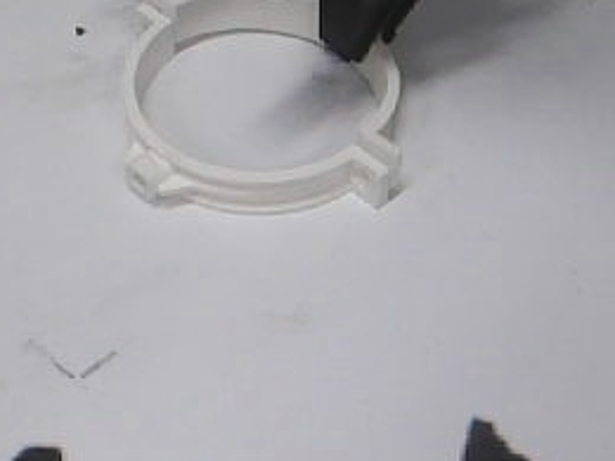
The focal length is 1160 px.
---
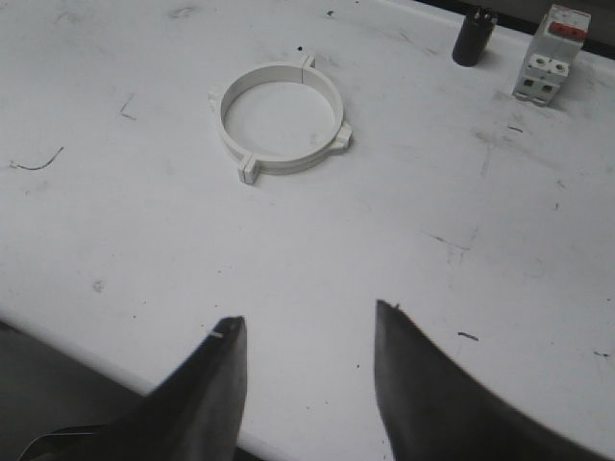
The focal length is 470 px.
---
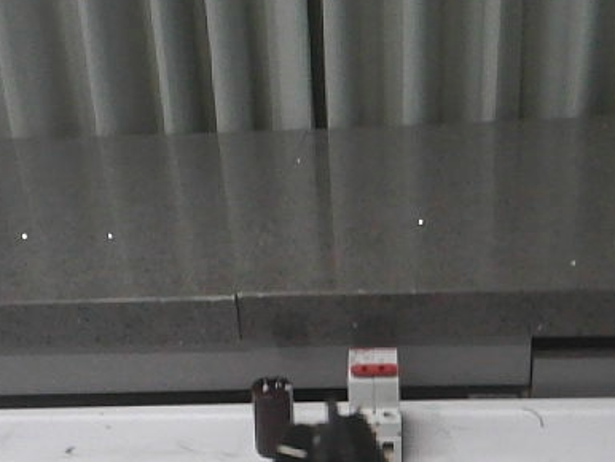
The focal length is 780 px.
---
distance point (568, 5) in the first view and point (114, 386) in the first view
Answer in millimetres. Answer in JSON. {"result_mm": 298}
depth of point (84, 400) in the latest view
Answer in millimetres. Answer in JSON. {"result_mm": 648}
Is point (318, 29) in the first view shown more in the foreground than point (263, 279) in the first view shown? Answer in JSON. {"result": false}
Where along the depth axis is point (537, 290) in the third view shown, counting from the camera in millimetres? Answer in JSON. {"result_mm": 573}
